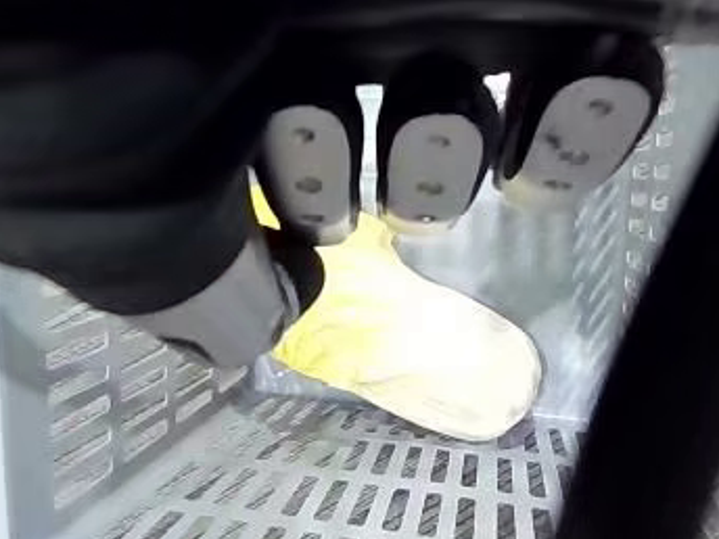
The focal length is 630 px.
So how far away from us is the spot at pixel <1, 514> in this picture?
Seen from the camera, the spot at pixel <1, 514> lies at a depth of 8.6 inches.
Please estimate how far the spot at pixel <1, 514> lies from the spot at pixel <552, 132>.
The spot at pixel <552, 132> lies at a distance from the spot at pixel <1, 514> of about 9.0 inches.
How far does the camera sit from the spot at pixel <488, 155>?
The camera sees the spot at pixel <488, 155> at a depth of 3.8 inches.
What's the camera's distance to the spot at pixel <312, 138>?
In this image, the depth of the spot at pixel <312, 138> is roughly 3.6 inches.
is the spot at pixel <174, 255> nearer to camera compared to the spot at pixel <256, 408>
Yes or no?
Yes.
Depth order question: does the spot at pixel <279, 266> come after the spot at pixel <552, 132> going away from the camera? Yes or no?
Yes.
